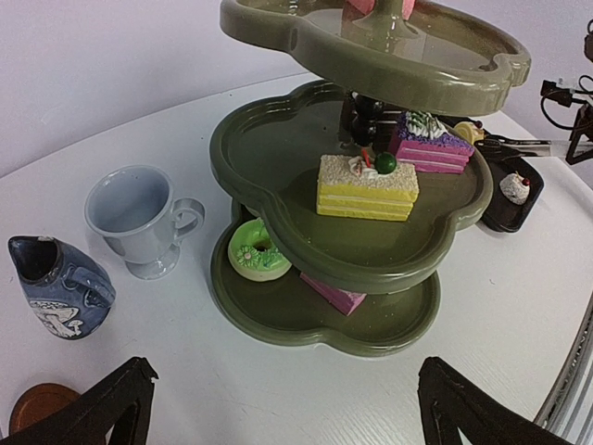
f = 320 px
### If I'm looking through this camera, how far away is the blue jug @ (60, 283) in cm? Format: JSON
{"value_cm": 22.0}

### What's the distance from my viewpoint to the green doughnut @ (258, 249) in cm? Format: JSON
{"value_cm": 32.2}

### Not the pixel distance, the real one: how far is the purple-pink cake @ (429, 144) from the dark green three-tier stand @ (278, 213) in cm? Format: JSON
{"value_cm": 13.4}

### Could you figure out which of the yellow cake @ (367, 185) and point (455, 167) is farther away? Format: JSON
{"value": "point (455, 167)"}

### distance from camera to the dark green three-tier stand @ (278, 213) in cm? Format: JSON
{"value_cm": 20.4}

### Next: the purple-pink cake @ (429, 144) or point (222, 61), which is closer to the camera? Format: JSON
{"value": "purple-pink cake @ (429, 144)"}

